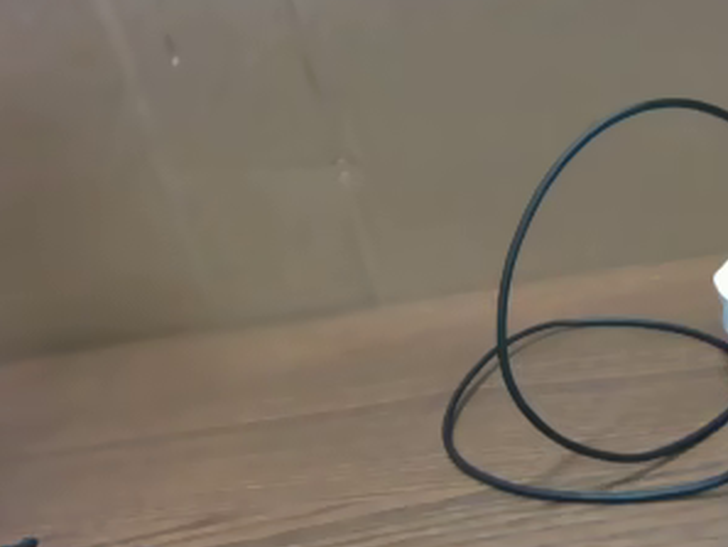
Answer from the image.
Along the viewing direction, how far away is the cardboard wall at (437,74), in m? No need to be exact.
About 0.58 m
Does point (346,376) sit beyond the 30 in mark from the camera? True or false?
False
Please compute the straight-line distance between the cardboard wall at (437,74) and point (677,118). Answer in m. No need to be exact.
About 0.18 m
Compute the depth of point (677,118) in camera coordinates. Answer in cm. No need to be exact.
About 55 cm
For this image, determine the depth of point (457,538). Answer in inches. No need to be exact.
About 15 in
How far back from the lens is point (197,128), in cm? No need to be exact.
About 64 cm
